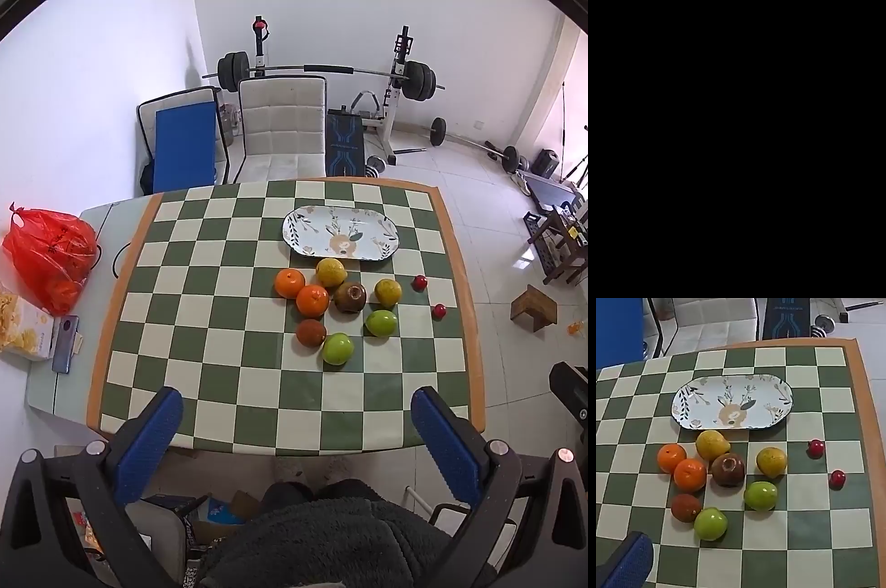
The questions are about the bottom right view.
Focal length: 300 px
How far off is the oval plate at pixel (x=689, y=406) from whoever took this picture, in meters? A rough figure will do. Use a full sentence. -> The camera sees the oval plate at pixel (x=689, y=406) at a depth of 0.68 m.
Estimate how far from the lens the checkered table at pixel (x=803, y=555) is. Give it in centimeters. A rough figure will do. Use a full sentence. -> Measured from the camera, the checkered table at pixel (x=803, y=555) is 50 cm away.
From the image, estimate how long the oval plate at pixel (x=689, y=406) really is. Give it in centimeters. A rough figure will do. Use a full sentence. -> The overall length of the oval plate at pixel (x=689, y=406) works out to 28 cm.
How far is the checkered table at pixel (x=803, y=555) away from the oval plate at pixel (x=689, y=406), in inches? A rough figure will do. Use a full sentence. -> The estimated distance from the oval plate at pixel (x=689, y=406) to the checkered table at pixel (x=803, y=555) is 17 in.
